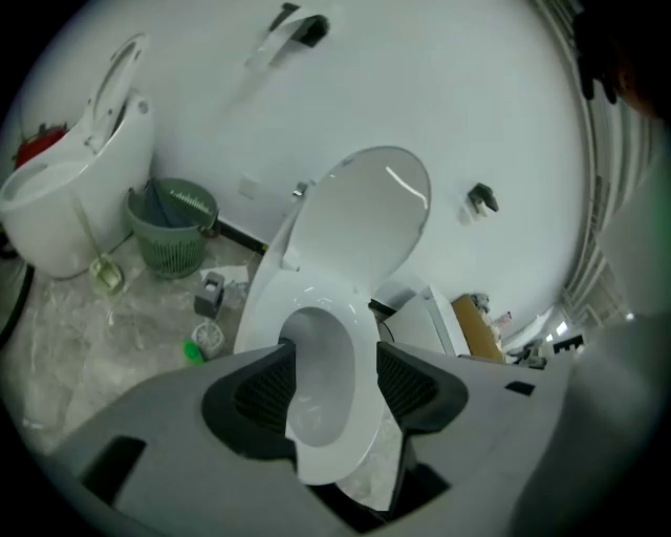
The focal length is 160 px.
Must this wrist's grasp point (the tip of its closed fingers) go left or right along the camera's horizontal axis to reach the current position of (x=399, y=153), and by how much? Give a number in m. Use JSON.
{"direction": "right", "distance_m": 0.155}

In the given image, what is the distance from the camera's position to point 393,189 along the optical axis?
383mm

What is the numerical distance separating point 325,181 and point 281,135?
0.434 metres

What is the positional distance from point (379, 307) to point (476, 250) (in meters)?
0.883

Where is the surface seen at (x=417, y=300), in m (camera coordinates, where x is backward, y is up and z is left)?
(-0.995, -0.223, -0.557)

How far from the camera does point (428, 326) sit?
0.835 m

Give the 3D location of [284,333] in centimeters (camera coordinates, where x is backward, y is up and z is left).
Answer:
(-54.2, -24.0, 18.7)

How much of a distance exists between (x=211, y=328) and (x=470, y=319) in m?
1.749

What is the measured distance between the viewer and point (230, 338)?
1.838 feet

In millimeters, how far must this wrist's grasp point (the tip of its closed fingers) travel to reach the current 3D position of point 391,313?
1391

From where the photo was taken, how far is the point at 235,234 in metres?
0.835

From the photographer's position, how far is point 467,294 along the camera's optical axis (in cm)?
124.1

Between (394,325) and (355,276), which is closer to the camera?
(355,276)

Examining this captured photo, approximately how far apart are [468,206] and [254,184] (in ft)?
3.762

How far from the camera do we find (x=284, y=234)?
0.418 metres

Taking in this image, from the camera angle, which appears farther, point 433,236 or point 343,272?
point 433,236

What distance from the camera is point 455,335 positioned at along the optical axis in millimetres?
786

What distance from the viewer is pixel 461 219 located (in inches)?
30.48

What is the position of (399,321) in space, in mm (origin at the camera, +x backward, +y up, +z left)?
(-1041, -380, -452)

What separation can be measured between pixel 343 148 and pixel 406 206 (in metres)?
0.402

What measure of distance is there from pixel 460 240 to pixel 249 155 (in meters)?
1.282

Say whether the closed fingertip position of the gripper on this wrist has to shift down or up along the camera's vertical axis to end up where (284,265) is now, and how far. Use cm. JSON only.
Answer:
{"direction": "up", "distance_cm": 5.8}

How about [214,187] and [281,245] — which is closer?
[281,245]

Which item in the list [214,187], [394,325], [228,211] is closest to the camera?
[214,187]

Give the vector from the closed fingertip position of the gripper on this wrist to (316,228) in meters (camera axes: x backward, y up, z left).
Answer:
(-0.298, 0.158, 0.060)

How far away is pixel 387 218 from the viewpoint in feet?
1.394

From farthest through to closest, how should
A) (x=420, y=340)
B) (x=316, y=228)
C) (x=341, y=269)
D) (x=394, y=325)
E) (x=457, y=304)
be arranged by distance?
(x=457, y=304) > (x=394, y=325) > (x=420, y=340) > (x=341, y=269) > (x=316, y=228)
